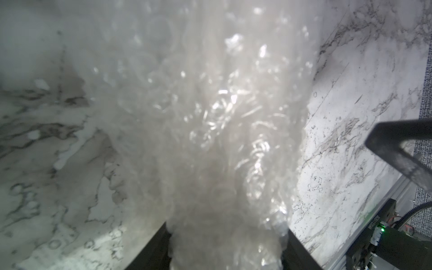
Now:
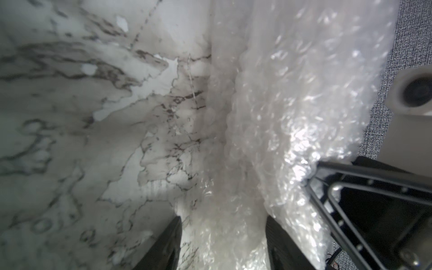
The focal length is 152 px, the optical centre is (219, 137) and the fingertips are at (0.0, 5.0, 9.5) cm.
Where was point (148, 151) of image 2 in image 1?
[113, 177]
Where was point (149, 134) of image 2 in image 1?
[108, 164]
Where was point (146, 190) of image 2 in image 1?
[124, 205]
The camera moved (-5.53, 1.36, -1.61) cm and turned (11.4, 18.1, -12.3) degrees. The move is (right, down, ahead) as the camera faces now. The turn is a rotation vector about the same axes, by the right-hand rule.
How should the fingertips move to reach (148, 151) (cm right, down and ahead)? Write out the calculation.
Match in image 1: (113, 177)
Lens distortion: small
With the camera's turn undone = (113, 177) rotated by (-11.4, -18.1, 12.3) degrees = (-12, 192)
Parallax in x = -12 - 148 = -160 px
Pixels from centre = -12 - 219 = -231 px
Depth = (focal length × move right - pixels from centre × move ahead) / parallax = (152 × (-5.53) - (-231) × (-1.61)) / (-160) = (-840.56 - 371.91) / (-160) = -1212.47 / (-160) = 7.6 cm
Right of the camera = (x - centre x) × depth / focal length = (148 - 219) × 7.6 / 152 = -3.6 cm
Down from the camera = (y - centre y) × depth / focal length = (151 - 137) × 7.6 / 152 = 0.7 cm
From the fingertips = (right, down, depth) - fingertips = (-3.6, 0.7, 7.6) - (0.0, 5.0, 9.5) = (-3.6, -4.3, -1.9) cm
Would the fingertips close on that exact spot? no
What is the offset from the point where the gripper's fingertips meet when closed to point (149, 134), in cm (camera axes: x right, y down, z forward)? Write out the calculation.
Match in image 1: (108, 164)
Lens distortion: small
With the camera's turn undone = (108, 164) rotated by (-11.4, -18.1, 12.3) degrees = (-12, 172)
Parallax in x = -12 - 149 = -161 px
Pixels from centre = -12 - 219 = -231 px
Depth = (focal length × move right - pixels from centre × move ahead) / parallax = (152 × (-5.53) - (-231) × (-1.61)) / (-161) = (-840.56 - 371.91) / (-161) = -1212.47 / (-161) = 7.5 cm
Right of the camera = (x - centre x) × depth / focal length = (149 - 219) × 7.5 / 152 = -3.5 cm
Down from the camera = (y - centre y) × depth / focal length = (134 - 137) × 7.5 / 152 = -0.1 cm
From the fingertips = (right, down, depth) - fingertips = (-3.5, -0.1, 7.5) - (0.0, 5.0, 9.5) = (-3.5, -5.1, -2.0) cm
Would the fingertips close on that exact spot? no
